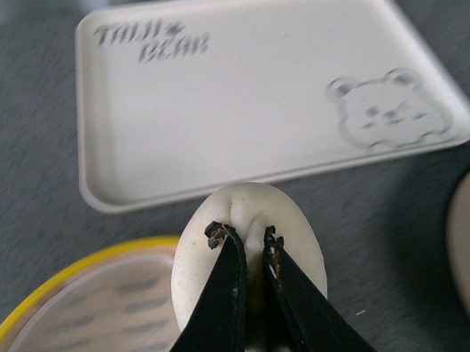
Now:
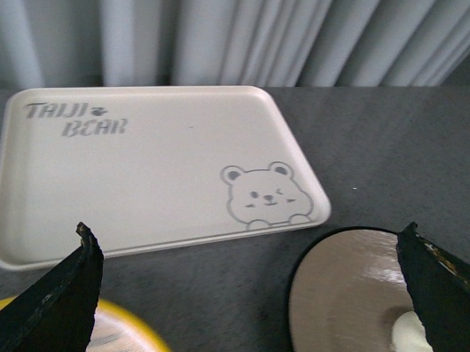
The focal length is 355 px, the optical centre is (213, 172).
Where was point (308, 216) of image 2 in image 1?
[446, 134]
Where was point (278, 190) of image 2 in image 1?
[402, 103]
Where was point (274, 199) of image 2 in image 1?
[399, 116]
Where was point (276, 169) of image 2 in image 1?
[397, 79]
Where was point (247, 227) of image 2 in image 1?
[369, 151]
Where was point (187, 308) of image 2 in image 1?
hidden
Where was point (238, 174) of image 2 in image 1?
[350, 88]
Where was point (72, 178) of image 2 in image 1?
[157, 107]
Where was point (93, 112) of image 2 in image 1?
[169, 29]
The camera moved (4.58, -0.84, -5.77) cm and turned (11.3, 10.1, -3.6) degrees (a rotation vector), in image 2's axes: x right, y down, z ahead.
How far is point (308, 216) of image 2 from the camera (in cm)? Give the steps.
Match in image 1: (446, 134)
Lens distortion: small
Corrected for the turn = (446, 134) rotated by (-11.3, -10.1, 3.6) degrees = (365, 216)
Disparity in x = 365 − 308 = 57 px
Pixels from centre = 365 − 213 = 152 px
Depth = (focal length × move right − pixels from centre × move ahead) / disparity = (355 × 4.58 − 152 × (-5.77)) / 57 = (1625.9 − (-877.04)) / 57 = 2502.94 / 57 = 43.9 cm
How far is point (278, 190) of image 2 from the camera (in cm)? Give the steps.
Match in image 1: (402, 103)
Lens distortion: small
Corrected for the turn = (402, 103) rotated by (-11.3, -10.1, 3.6) degrees = (327, 185)
Disparity in x = 327 − 278 = 49 px
Pixels from centre = 327 − 213 = 114 px
Depth = (focal length × move right − pixels from centre × move ahead) / disparity = (355 × 4.58 − 114 × (-5.77)) / 49 = (1625.9 − (-657.78)) / 49 = 2283.68 / 49 = 46.6 cm
